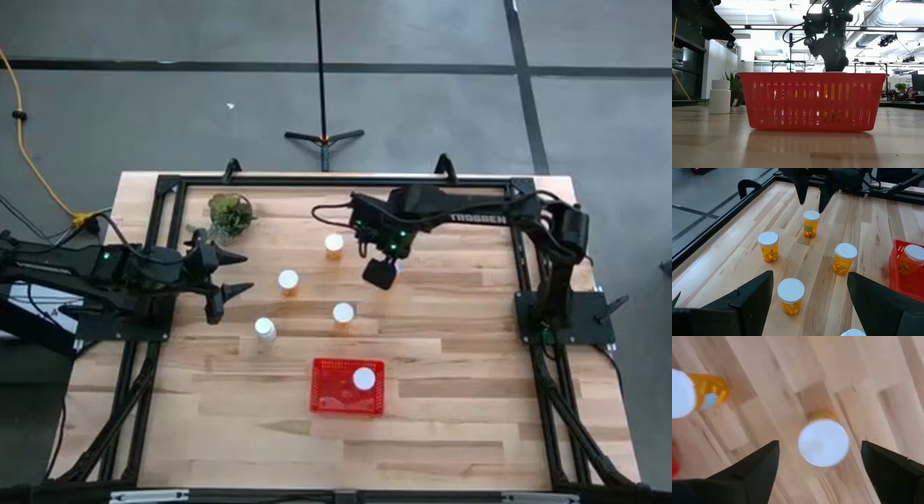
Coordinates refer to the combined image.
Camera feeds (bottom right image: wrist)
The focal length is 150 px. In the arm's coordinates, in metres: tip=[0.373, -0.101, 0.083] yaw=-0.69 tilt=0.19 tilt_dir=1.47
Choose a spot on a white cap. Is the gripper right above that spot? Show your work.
White cap: pixel (822, 443)
Spot straight below the gripper: (823, 436)
Offset right in the image ≈ 0.000 m
Offset up in the image ≈ -0.006 m
Image right, in the arm's axes = (cos(yaw), sin(yaw)) = (cos(-0.69), sin(-0.69)) = (0.771, -0.637)
Image up, in the arm's axes = (-sin(yaw), cos(yaw)) = (0.637, 0.771)
Move = offset right × image right + offset up × image up = 0.000 × (0.771, -0.637) + (-0.006) × (0.637, 0.771) = (-0.004, -0.005) m
Goal = tip + move = (0.373, -0.101) + (-0.004, -0.005) = (0.369, -0.106) m
Distance to move = √((-0.004)² + (-0.005)²) = 0.006 m
Lined up (within 0.02 m)? 0.006 < 0.02, so yes
